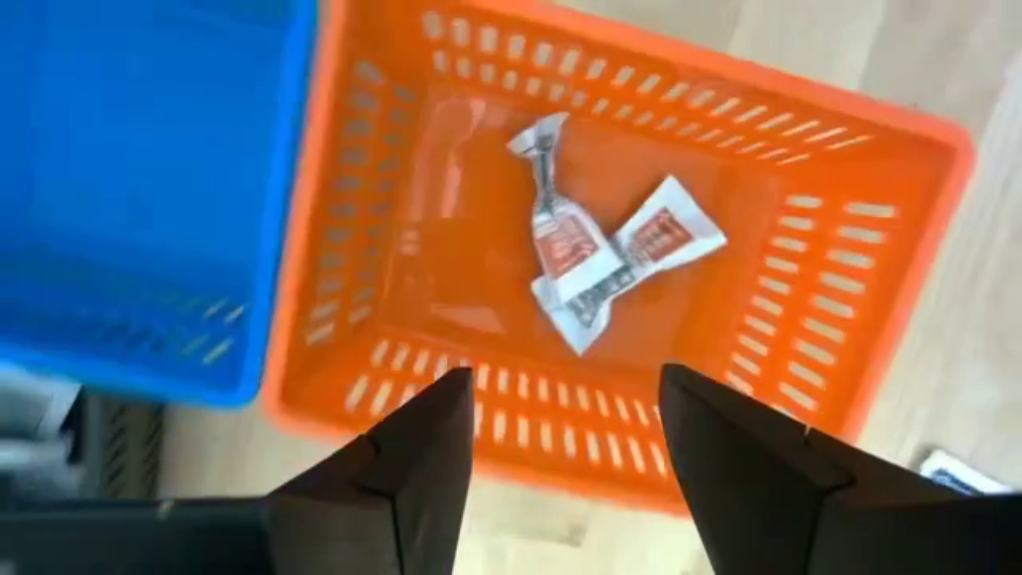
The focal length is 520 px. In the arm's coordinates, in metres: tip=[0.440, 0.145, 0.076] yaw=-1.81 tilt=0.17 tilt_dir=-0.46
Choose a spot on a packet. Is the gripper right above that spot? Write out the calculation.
Packet: pixel (580, 261)
Going straight down, the gripper lands at: (537, 309)
Gap right in the picture ≈ 0.012 m
Gap up in the picture ≈ 0.018 m
Picture right, in the arm's axes = (cos(yaw), sin(yaw)) = (cos(-1.81), sin(-1.81)) = (-0.237, -0.972)
Picture up, in the arm's axes = (-sin(yaw), cos(yaw)) = (0.972, -0.237)
Move = gap right × picture right + gap up × picture up = 0.012 × (-0.237, -0.972) + 0.018 × (0.972, -0.237) = (0.015, -0.016) m
New position = tip + move = (0.440, 0.145) + (0.015, -0.016) = (0.455, 0.129) m
Distance to move = √(0.015² + (-0.016)²) = 0.022 m
Lined up (within 0.02 m)? 0.022 ≥ 0.02, so no
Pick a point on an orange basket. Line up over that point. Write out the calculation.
Orange basket: pixel (824, 173)
Going straight down, the gripper lands at: (537, 309)
Gap right in the picture ≈ 0.084 m
Gap up in the picture ≈ 0.045 m
Picture right, in the arm's axes = (cos(yaw), sin(yaw)) = (cos(-1.81), sin(-1.81)) = (-0.237, -0.972)
Picture up, in the arm's axes = (-sin(yaw), cos(yaw)) = (0.972, -0.237)
Move = gap right × picture right + gap up × picture up = 0.084 × (-0.237, -0.972) + 0.045 × (0.972, -0.237) = (0.024, -0.092) m
New position = tip + move = (0.440, 0.145) + (0.024, -0.092) = (0.464, 0.053) m
Distance to move = √(0.024² + (-0.092)²) = 0.095 m
Already lined up (within 0.02 m)? 0.095 ≥ 0.02, so no
